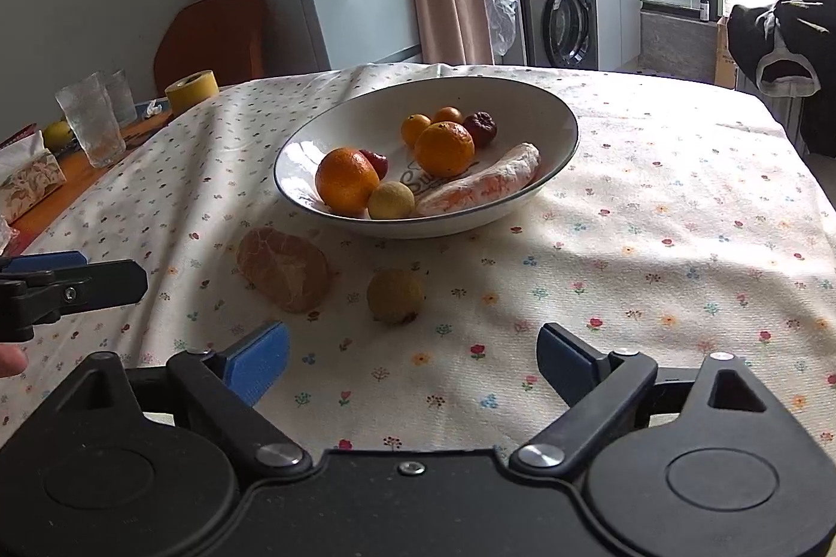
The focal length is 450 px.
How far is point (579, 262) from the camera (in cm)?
22.3
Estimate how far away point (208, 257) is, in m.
0.286
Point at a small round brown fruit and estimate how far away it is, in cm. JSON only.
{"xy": [482, 128], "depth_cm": 31.7}
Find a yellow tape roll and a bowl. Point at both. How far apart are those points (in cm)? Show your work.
Yellow tape roll: pixel (196, 88), depth ≈ 57.4 cm
Bowl: pixel (525, 112), depth ≈ 32.2 cm
Difference in the image plane ≈ 41.1 cm
Depth difference = 57.4 - 32.2 = 25.2 cm
Total distance = sqrt(difference in the image plane^2 + depth difference^2) = sqrt(41.1^2 + 25.2^2) = 48.2 cm
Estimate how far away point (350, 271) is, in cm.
25.2
